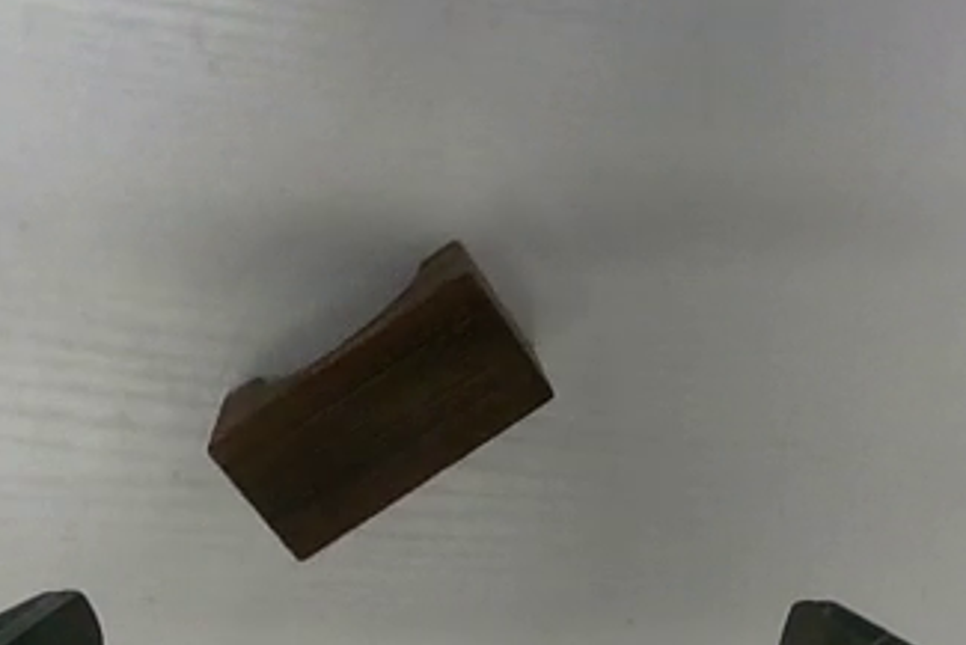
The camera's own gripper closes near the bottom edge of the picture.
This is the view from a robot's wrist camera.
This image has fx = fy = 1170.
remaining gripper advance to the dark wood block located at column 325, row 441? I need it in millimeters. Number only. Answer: 60
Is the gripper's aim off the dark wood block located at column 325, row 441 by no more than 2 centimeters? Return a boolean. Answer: false
